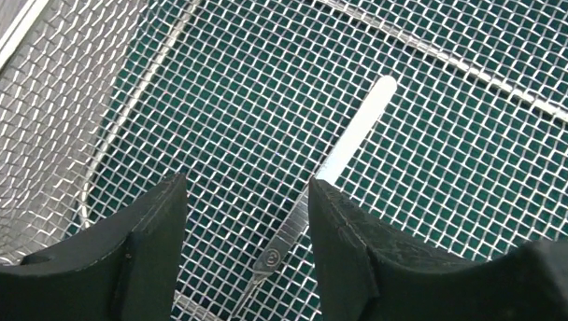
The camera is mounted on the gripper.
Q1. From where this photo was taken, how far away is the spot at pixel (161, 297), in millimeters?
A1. Roughly 107mm from the viewpoint.

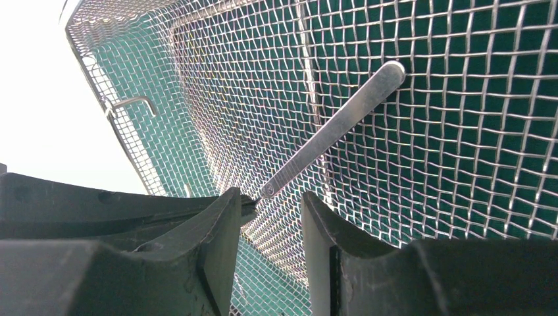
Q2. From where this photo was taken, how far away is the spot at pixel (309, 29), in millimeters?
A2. Roughly 114mm from the viewpoint.

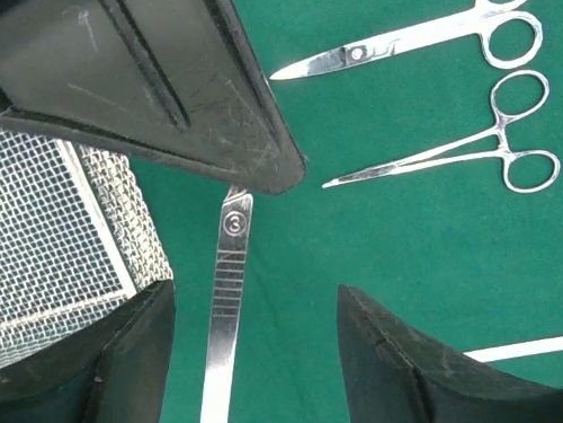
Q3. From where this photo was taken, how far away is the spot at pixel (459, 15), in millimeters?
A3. Roughly 251mm from the viewpoint.

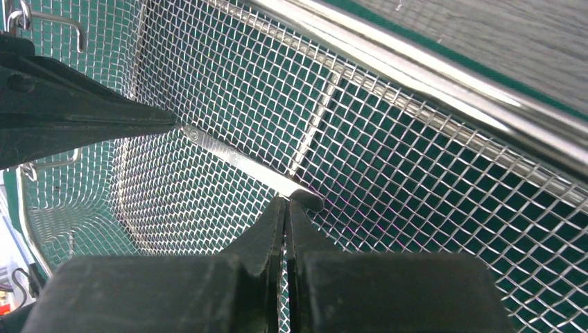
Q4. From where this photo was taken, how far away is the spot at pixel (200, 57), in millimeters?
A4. Roughly 179mm from the viewpoint.

